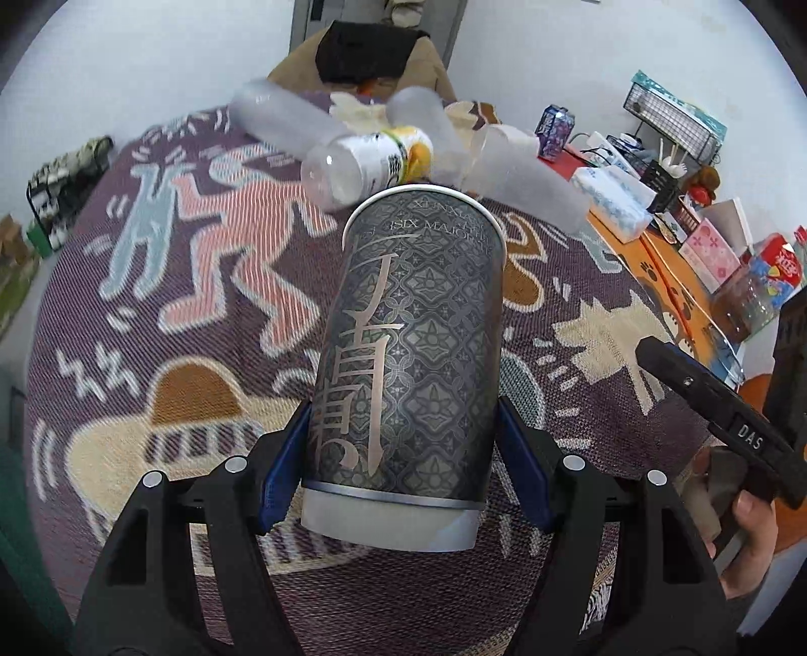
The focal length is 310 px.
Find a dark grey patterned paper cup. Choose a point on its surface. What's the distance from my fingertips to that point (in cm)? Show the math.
Where the fingertips would meet: at (403, 404), depth ≈ 13.1 cm
Dark grey patterned paper cup: at (399, 449), depth ≈ 8.7 cm
Forward = object depth - fingertip depth = 8.7 - 13.1 = -4.4 cm
Right of the fingertips ≈ -0.1 cm
Down from the fingertips ≈ 0.3 cm
Straight-line distance = √(forward² + right² + down²) = √((-4.4)² + (-0.1)² + 0.3²) = 4.4 cm
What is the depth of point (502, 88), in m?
1.082
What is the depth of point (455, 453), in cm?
8.8
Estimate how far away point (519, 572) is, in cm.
13.4
